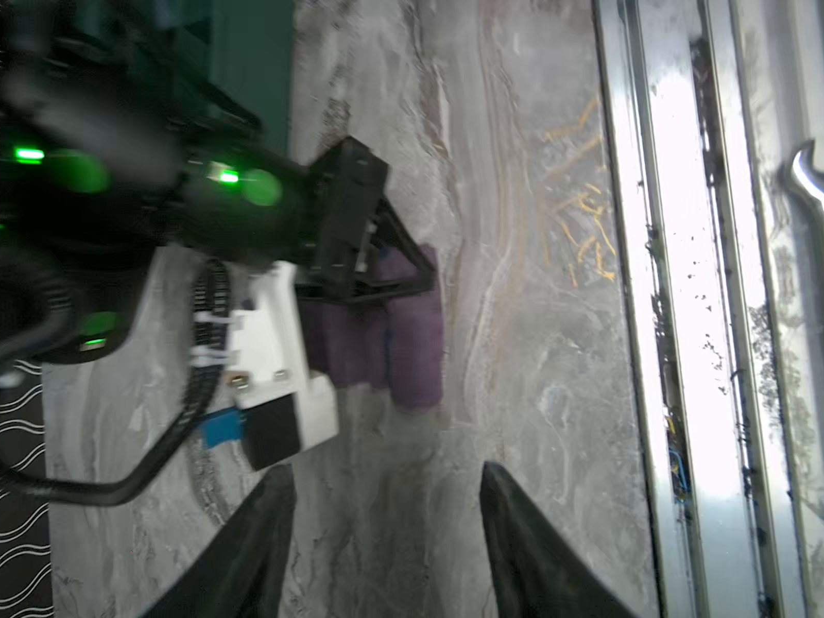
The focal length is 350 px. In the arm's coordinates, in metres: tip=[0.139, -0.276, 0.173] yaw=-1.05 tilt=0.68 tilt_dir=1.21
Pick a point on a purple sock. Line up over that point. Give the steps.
Purple sock: pixel (411, 331)
Spot straight below the gripper: (491, 380)
Error right in the image ≈ -0.056 m
Error up in the image ≈ 0.030 m
Image right, in the arm's axes = (cos(yaw), sin(yaw)) = (cos(-1.05), sin(-1.05)) = (0.498, -0.867)
Image up, in the arm's axes = (-sin(yaw), cos(yaw)) = (0.867, 0.498)
Move = error right × image right + error up × image up = -0.056 × (0.498, -0.867) + 0.030 × (0.867, 0.498) = (-0.002, 0.063) m
Goal = tip + move = (0.139, -0.276) + (-0.002, 0.063) = (0.137, -0.213) m
Length of the move = √((-0.002)² + 0.063²) = 0.063 m
Lined up already (within 0.02 m)? 0.063 ≥ 0.02, so no
